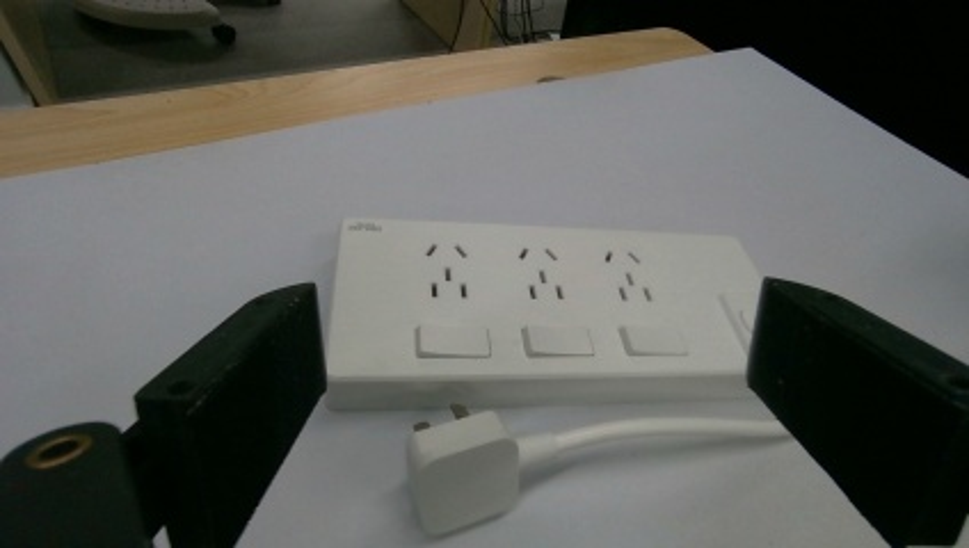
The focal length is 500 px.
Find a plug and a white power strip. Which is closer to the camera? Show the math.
Plug: at (462, 450), depth ≈ 15.6 cm
White power strip: at (490, 313), depth ≈ 20.9 cm
Compare the depths: 15.6 < 20.9
Answer: plug
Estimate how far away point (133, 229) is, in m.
0.236
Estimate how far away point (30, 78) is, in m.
1.083
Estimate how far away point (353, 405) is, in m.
0.192
